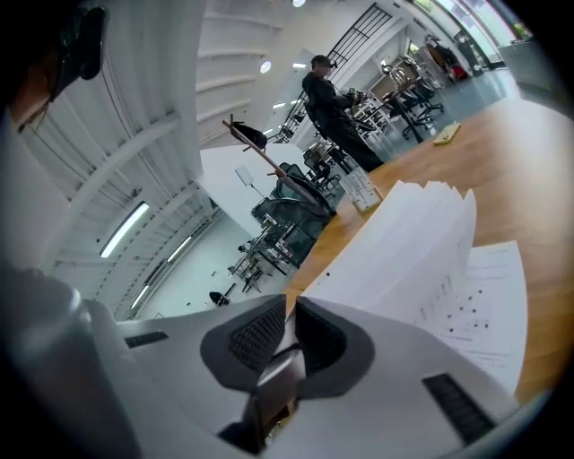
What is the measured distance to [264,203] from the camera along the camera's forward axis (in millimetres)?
3043

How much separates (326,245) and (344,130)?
1284 millimetres

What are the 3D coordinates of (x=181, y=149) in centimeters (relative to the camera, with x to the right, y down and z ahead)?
(-181.1, -135.0, 169.8)

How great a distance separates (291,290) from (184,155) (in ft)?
9.195

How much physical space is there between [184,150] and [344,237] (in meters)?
2.708

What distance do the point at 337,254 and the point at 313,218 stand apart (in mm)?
467

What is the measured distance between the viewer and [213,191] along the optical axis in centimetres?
278.9

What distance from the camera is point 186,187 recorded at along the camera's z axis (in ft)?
8.791

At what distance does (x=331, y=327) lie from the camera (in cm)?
6.4

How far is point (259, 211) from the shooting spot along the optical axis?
3.025 meters

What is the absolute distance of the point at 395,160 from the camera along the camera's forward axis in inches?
20.23

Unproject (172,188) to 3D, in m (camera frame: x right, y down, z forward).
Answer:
(-2.507, -0.884, 2.287)

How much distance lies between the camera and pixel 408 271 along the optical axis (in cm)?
18.6

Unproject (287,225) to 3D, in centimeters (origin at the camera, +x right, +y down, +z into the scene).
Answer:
(-3.4, -5.4, 159.6)

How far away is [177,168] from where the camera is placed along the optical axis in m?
2.008

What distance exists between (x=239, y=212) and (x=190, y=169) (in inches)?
55.27

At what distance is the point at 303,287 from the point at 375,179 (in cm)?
57.1

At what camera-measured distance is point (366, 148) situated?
1.152 meters
